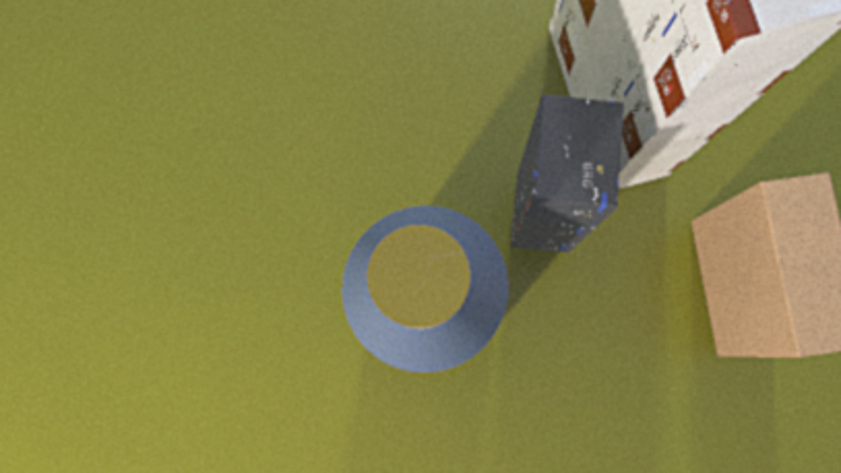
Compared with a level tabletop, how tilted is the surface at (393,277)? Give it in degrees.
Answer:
0
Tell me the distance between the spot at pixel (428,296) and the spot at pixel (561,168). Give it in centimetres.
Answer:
6.4
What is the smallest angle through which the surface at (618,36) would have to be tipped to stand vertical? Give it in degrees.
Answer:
0
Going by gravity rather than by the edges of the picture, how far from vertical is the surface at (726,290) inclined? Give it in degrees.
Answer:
0
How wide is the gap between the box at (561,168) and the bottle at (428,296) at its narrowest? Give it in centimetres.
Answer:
1.6
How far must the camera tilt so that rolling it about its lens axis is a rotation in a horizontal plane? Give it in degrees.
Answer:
8
